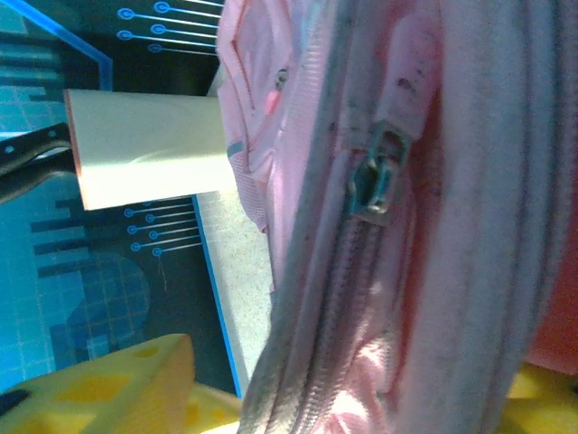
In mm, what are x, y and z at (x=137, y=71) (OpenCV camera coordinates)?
(-226, -220, 520)

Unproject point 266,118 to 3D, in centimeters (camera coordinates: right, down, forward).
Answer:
(-1.7, -7.3, 25.4)

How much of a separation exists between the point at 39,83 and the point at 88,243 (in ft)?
1.02

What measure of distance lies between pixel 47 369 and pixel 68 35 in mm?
549

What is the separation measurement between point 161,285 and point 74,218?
214mm

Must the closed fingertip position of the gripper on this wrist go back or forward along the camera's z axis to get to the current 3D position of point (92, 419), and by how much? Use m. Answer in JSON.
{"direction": "back", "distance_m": 0.037}

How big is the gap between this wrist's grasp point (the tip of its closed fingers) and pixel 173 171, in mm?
433

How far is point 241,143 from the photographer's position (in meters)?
0.30

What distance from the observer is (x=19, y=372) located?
0.60 metres

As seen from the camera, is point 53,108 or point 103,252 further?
point 103,252

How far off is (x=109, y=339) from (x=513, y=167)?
2.487ft

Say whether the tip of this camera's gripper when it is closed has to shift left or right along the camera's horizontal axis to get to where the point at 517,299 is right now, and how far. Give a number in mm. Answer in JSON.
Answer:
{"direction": "right", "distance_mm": 39}

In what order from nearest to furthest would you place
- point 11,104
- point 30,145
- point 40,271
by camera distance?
point 30,145 → point 11,104 → point 40,271

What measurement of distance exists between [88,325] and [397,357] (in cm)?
73.2

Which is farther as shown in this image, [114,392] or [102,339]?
[102,339]

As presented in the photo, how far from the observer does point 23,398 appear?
61mm

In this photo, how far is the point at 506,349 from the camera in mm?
60

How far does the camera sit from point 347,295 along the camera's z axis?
0.240 ft

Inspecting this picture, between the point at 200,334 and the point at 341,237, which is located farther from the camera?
the point at 200,334

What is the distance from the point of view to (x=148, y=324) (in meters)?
0.71

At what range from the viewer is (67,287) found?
2.163ft

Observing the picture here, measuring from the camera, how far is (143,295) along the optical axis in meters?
0.71

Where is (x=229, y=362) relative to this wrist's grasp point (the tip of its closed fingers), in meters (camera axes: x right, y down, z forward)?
(-0.131, 0.268, 0.660)

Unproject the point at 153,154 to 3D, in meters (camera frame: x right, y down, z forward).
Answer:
(-0.178, -0.086, 0.457)

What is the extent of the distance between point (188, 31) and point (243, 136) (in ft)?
0.87

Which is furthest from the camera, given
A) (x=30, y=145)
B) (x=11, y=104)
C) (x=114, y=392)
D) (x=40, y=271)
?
(x=40, y=271)

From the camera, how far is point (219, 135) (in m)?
0.51
